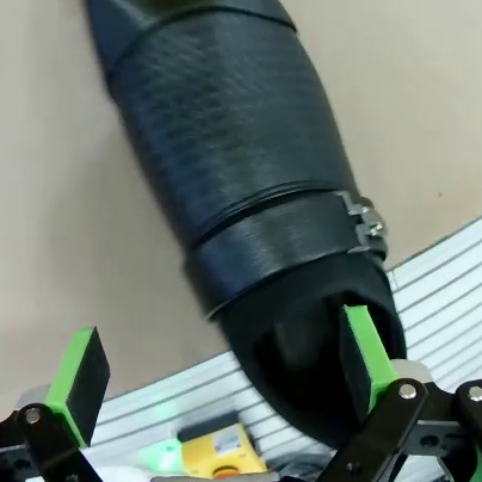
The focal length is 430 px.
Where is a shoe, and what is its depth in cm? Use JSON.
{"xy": [224, 140], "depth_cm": 14.9}
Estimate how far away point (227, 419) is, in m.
0.455
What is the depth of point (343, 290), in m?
0.134
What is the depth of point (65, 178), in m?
0.207
